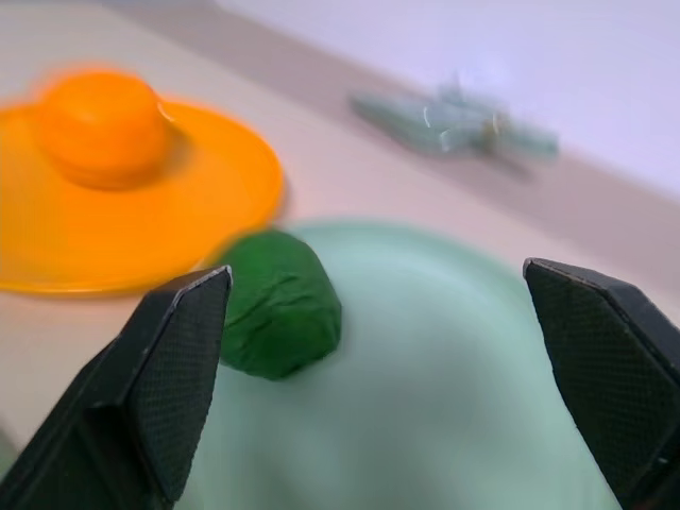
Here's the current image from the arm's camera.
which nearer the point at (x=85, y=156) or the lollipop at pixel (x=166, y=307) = not in view
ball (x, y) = (x=278, y=304)
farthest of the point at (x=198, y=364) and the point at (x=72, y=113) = point at (x=72, y=113)
